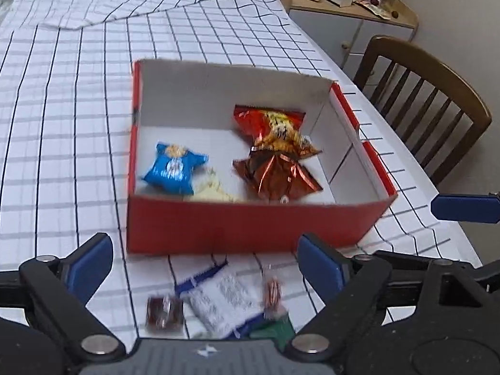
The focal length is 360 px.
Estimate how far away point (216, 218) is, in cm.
32.4
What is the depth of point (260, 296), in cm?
35.7
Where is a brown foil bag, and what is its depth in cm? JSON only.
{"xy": [276, 176], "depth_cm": 42.5}
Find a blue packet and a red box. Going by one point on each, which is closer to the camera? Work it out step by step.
Blue packet: at (175, 167), depth ≈ 41.8 cm
Red box: at (248, 224), depth ≈ 34.0 cm
Depths: 34.0 < 41.8
Closer: red box
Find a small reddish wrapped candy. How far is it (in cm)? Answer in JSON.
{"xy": [273, 293], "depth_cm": 35.0}
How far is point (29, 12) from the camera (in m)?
0.70
